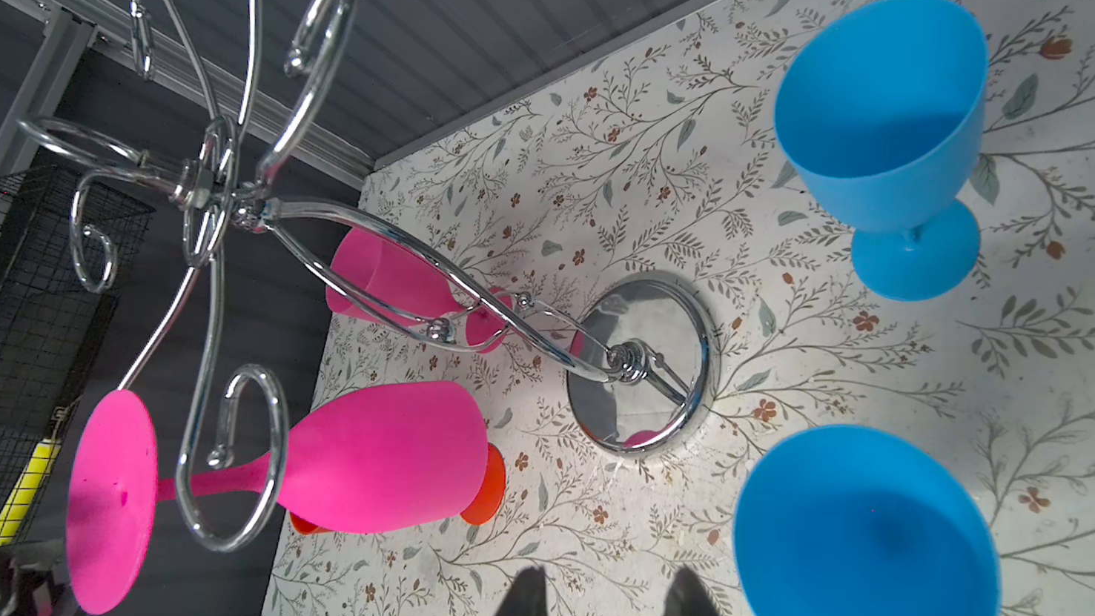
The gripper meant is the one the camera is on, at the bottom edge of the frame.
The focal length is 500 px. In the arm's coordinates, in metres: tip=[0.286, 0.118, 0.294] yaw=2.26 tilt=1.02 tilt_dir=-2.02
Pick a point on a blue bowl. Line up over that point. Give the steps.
Blue bowl: at (907, 577)
Going straight down, the gripper lands at: (821, 563)
Error right in the image: about 0.031 m
Error up in the image: about -0.007 m
Image right, in the arm's axes = (cos(yaw), sin(yaw)) = (cos(2.26), sin(2.26)) = (-0.636, 0.772)
Image up, in the arm's axes = (-sin(yaw), cos(yaw)) = (-0.772, -0.636)
Move = error right * image right + error up * image up = 0.031 * (-0.636, 0.772) + (-0.007) * (-0.772, -0.636) = (-0.014, 0.028) m
New position = tip + move = (0.286, 0.118) + (-0.014, 0.028) = (0.272, 0.146) m
Distance to move = sqrt((-0.014)^2 + 0.028^2) = 0.031 m
Lined up already (within 0.02 m)? 0.031 >= 0.02, so no
